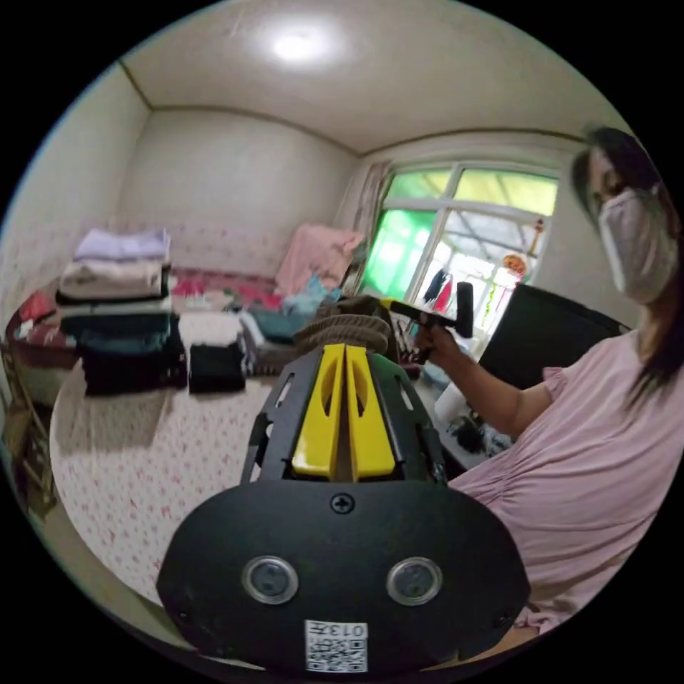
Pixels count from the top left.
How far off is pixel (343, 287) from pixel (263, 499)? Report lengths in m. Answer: 2.628 meters
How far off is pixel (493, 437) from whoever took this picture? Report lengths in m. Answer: 0.783 meters
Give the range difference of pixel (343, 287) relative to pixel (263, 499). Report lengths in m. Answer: 2.517 meters
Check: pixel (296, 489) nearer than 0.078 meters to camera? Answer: Yes
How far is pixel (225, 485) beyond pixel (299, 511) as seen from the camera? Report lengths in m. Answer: 0.344 meters
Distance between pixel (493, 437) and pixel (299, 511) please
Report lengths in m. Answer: 1.165 meters
